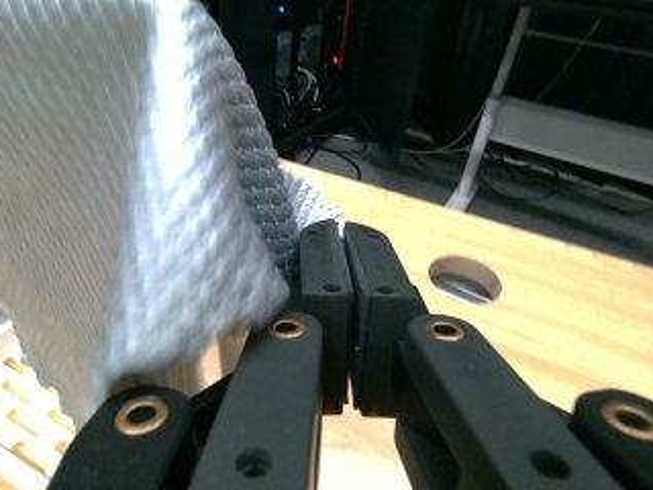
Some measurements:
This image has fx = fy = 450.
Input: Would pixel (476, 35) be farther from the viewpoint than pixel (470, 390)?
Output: Yes.
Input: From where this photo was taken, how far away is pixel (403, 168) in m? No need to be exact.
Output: 1.8
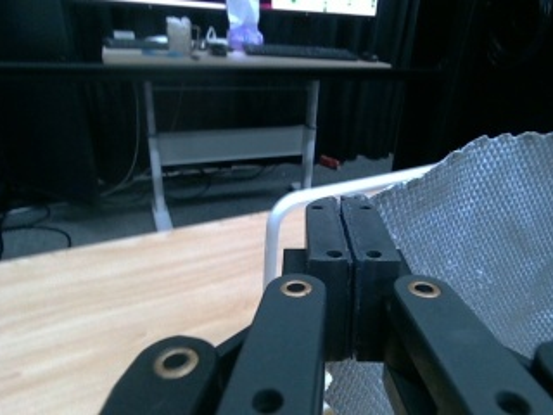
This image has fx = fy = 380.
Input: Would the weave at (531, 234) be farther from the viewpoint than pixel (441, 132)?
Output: No.
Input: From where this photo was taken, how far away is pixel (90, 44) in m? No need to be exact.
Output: 1.7
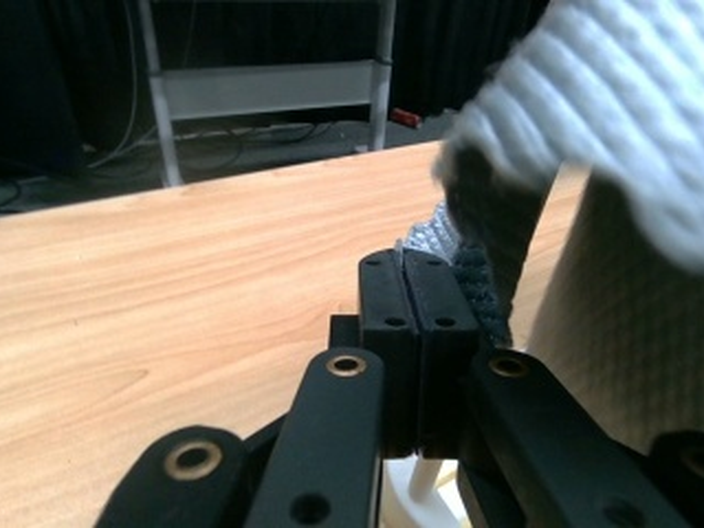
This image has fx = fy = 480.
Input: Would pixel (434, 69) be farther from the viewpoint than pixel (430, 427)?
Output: Yes.
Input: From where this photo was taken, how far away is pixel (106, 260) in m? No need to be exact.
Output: 0.3
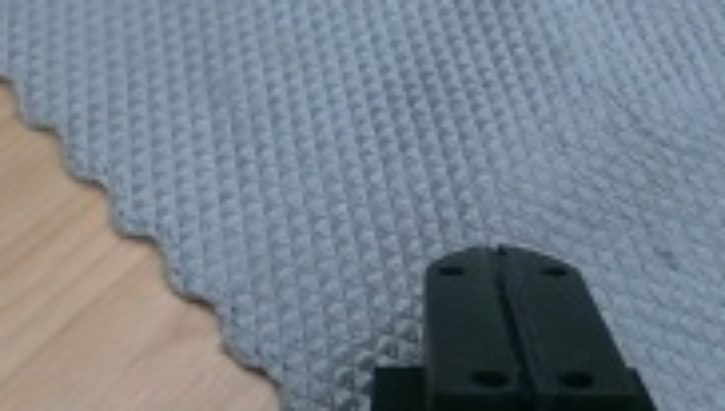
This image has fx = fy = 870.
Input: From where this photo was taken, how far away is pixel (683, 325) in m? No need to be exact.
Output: 0.1
